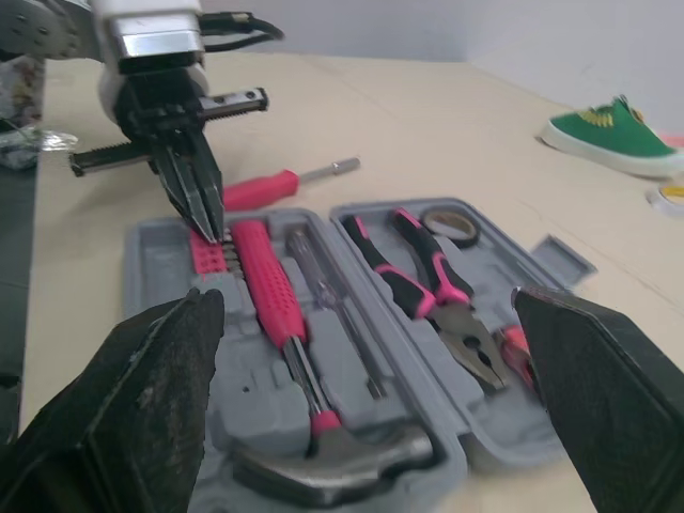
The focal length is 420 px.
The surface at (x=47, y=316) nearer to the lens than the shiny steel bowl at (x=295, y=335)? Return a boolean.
not in the image
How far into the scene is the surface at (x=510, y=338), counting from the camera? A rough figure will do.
about 217 millimeters
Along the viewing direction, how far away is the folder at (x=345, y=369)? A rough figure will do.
not in frame
